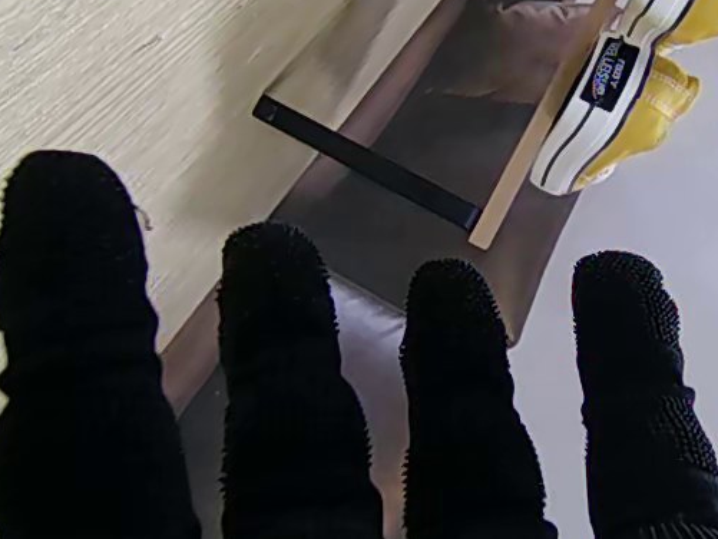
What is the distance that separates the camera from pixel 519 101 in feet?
2.34

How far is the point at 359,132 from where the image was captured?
677 millimetres

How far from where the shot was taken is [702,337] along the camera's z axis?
625 mm

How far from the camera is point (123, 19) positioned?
32.1cm

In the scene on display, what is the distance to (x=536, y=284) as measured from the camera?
2.097 ft

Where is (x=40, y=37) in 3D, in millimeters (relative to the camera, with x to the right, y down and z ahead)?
(-109, -81, 282)

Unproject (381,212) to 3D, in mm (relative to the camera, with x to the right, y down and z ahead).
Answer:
(22, -49, 661)

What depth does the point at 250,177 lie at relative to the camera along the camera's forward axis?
0.56 metres

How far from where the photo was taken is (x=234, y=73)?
44.2 cm

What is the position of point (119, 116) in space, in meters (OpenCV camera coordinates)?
(-0.104, -0.068, 0.359)

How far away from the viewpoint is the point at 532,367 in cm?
60.4

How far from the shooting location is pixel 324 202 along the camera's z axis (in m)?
0.66
